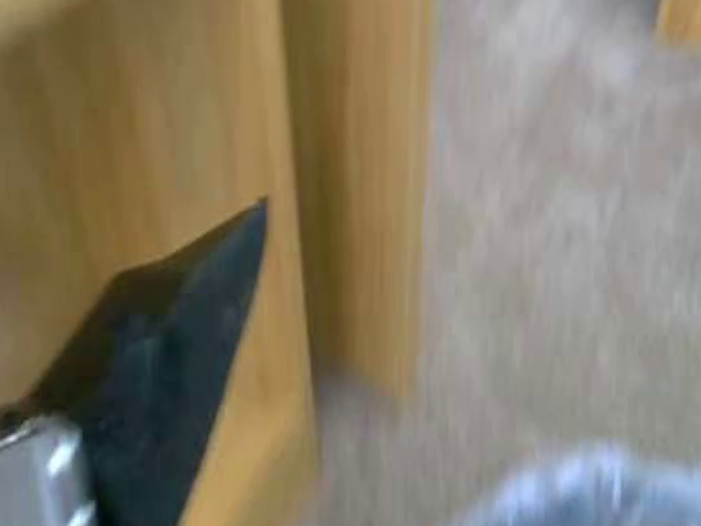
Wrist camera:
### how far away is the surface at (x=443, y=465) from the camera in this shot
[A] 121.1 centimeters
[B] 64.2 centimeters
B

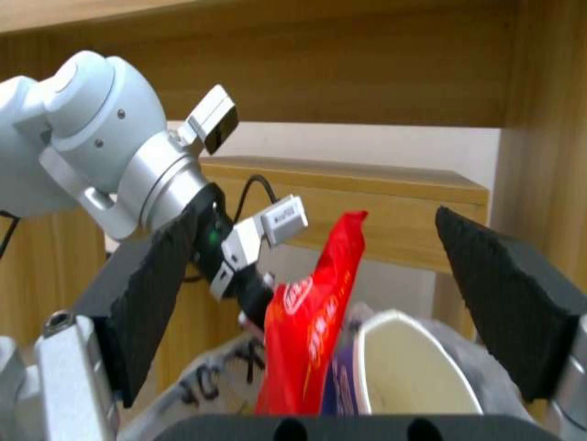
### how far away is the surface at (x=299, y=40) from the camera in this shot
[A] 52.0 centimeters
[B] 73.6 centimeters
B

